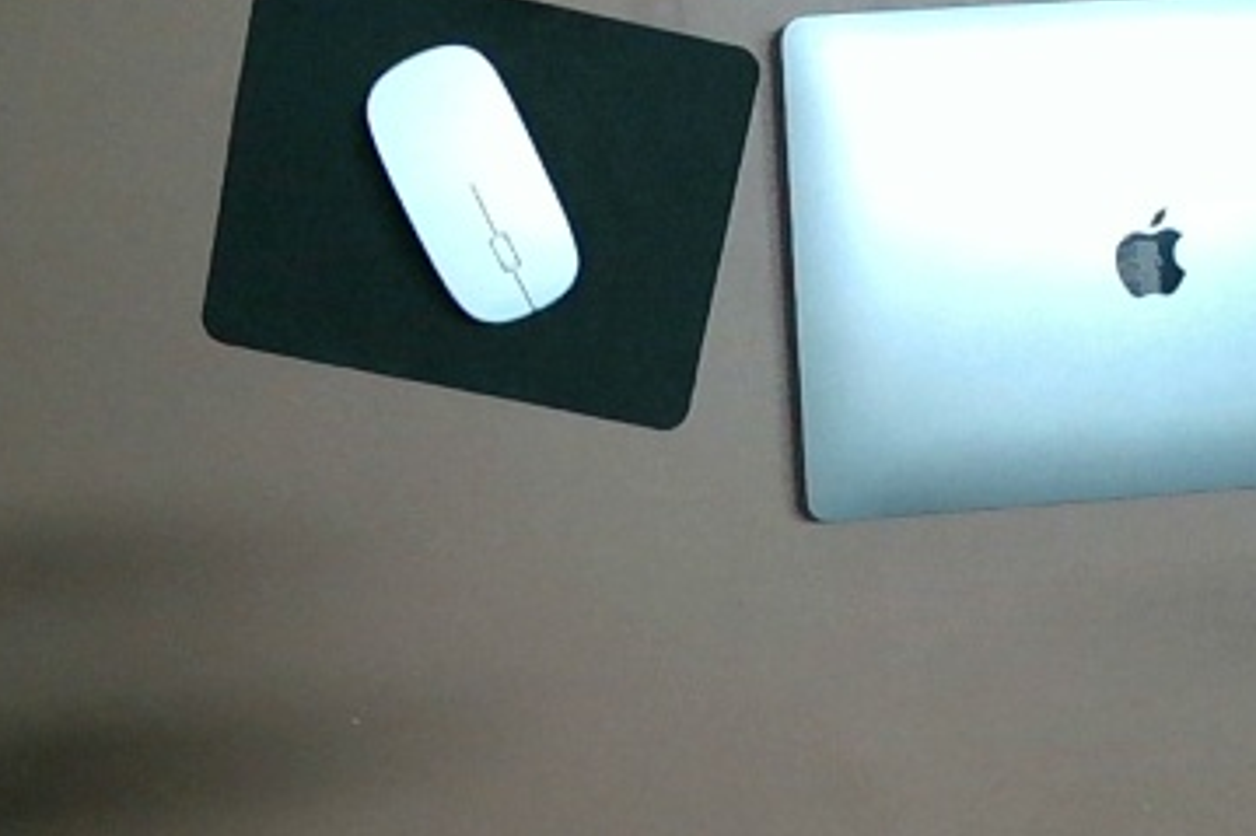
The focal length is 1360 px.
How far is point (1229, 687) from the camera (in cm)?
61.7
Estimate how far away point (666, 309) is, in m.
0.574
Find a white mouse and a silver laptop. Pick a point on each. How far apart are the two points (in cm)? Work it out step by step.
White mouse: at (456, 145), depth: about 53.9 cm
Silver laptop: at (1131, 250), depth: about 57.3 cm
Gap across the image: about 28.3 cm
Depth gap = 57.3 - 53.9 = 3.4 cm
Distance = sqrt(gap across the image^2 + depth gap^2) = sqrt(28.3^2 + 3.4^2) = 28.5 cm
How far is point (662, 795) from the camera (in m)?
0.610
